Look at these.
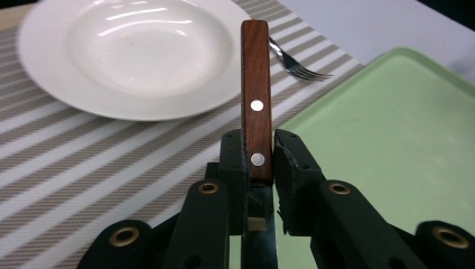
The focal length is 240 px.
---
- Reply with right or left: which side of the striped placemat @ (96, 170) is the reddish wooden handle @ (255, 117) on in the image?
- Right
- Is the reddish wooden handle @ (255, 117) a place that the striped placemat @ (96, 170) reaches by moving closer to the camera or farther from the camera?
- Closer
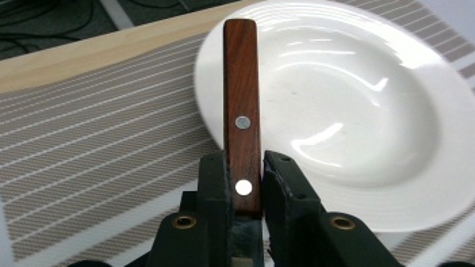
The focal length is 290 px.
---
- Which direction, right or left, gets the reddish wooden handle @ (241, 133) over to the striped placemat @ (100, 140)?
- Left
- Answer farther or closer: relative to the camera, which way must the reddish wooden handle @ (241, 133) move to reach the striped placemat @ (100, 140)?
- Farther
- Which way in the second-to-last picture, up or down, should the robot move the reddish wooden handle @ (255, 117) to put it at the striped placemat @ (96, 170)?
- Down
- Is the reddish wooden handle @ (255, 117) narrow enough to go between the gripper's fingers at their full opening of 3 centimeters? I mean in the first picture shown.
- Yep
